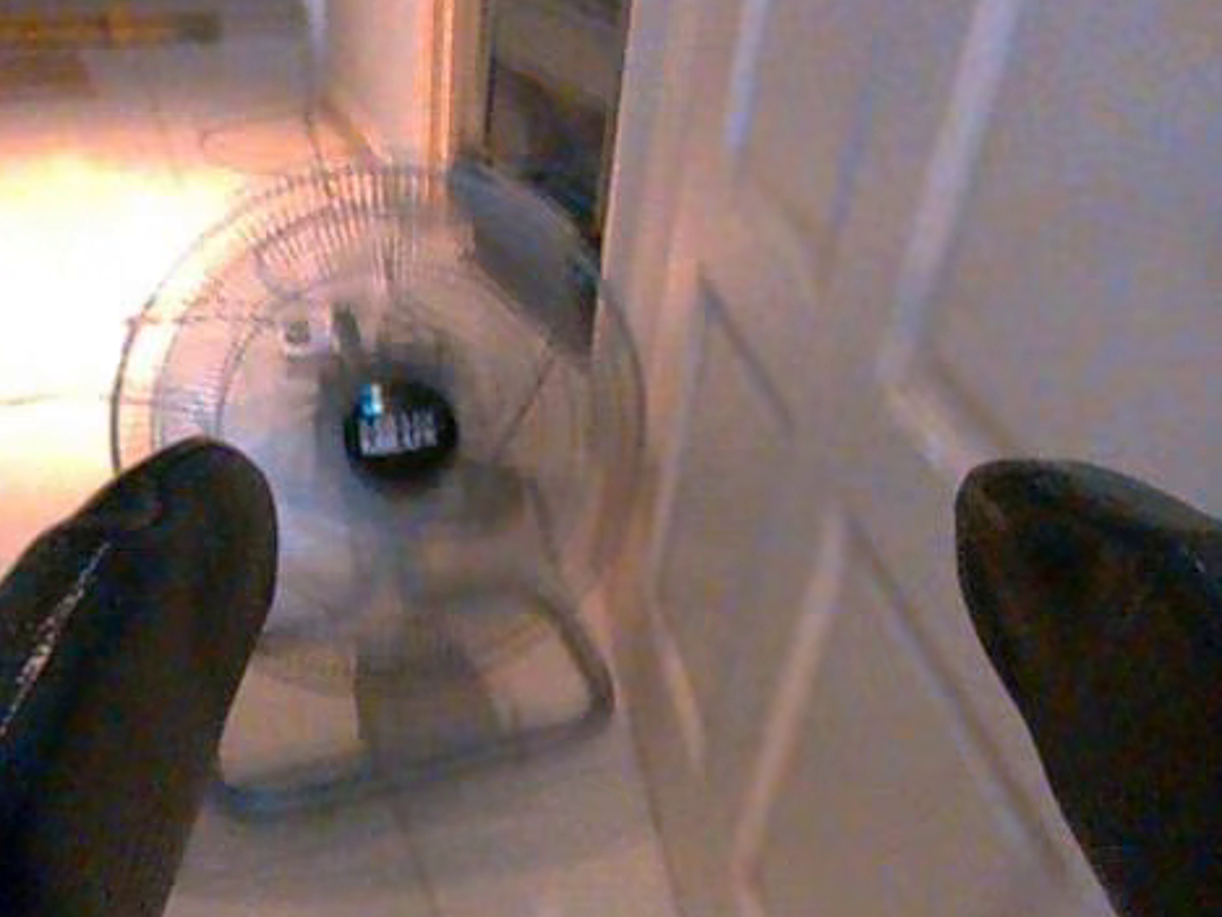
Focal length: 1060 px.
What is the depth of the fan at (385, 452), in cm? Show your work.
Physical span ≈ 55.9 cm
Endpoints: (313, 171), (465, 763)
Apparent span = √((465 − 313)² + (763 − 171)²) = 611 px
Distance from the camera = focal length × physical span ÷ apparent span = 1060 × 55.9 ÷ 611 = 97.0 cm
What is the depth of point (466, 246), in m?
0.89
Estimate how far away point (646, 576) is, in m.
0.97
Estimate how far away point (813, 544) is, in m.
0.64
